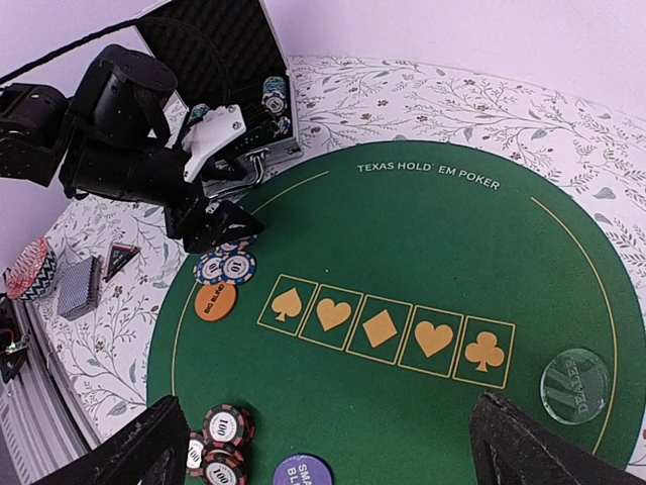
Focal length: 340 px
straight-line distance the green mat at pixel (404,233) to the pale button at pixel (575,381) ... 0.208 meters.
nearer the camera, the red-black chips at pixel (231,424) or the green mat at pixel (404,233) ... The red-black chips.
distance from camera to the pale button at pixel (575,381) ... 0.199 meters.
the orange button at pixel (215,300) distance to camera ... 0.336 meters.
